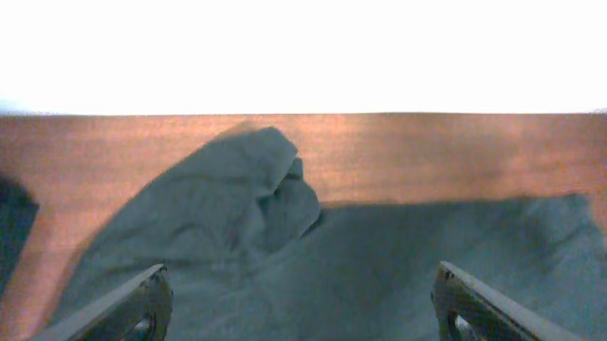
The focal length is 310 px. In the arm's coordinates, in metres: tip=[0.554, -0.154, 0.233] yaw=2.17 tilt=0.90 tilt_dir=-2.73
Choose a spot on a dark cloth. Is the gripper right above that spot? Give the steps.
Dark cloth: at (291, 270)
Going straight down, the gripper lands at: (247, 299)
Error right in the picture ~ 0.045 m
Error up in the picture ~ 0.031 m
Picture right, in the arm's axes = (cos(yaw), sin(yaw)) = (cos(2.17), sin(2.17)) = (-0.564, 0.826)
Picture up, in the arm's axes = (-sin(yaw), cos(yaw)) = (-0.826, -0.564)
Move = error right * picture right + error up * picture up = 0.045 * (-0.564, 0.826) + 0.031 * (-0.826, -0.564) = (-0.051, 0.020) m
Goal = tip + move = (0.554, -0.154) + (-0.051, 0.020) = (0.503, -0.134) m
Length of the move = sqrt((-0.051)**2 + 0.020**2) = 0.055 m
Lined up (within 0.02 m)? 0.055 >= 0.02, so no
